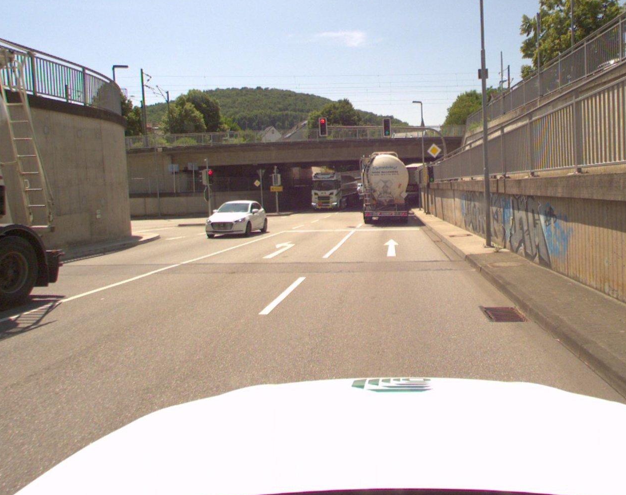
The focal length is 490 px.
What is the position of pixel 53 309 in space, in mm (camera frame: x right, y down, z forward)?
(-3641, 823, 7795)

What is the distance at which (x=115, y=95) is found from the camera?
799 inches

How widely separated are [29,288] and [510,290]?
7273mm

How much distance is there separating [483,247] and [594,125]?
6.23 m

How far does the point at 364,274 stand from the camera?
31.7ft

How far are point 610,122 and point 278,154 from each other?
43.2 m

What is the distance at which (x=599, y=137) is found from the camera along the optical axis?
19.5 ft

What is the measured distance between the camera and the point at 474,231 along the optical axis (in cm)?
1618

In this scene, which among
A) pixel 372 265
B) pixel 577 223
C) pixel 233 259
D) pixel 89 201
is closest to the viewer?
pixel 577 223

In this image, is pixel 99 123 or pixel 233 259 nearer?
pixel 233 259

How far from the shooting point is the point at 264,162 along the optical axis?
157ft

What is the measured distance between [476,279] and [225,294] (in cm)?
436

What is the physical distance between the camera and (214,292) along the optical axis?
336 inches

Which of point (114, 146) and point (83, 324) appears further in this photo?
point (114, 146)

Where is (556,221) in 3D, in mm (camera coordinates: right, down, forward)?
(4140, -429, 7711)

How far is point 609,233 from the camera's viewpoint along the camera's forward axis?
575 cm

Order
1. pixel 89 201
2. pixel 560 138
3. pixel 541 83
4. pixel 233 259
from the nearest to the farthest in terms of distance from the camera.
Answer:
pixel 560 138, pixel 233 259, pixel 89 201, pixel 541 83

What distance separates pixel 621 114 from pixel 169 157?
150 ft

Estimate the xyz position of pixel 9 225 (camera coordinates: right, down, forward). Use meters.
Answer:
(-4.49, -0.39, 8.13)

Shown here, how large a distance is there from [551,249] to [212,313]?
224 inches

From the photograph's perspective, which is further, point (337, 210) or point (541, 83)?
point (337, 210)

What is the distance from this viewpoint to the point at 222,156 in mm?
47653

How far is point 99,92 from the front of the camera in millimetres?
18124
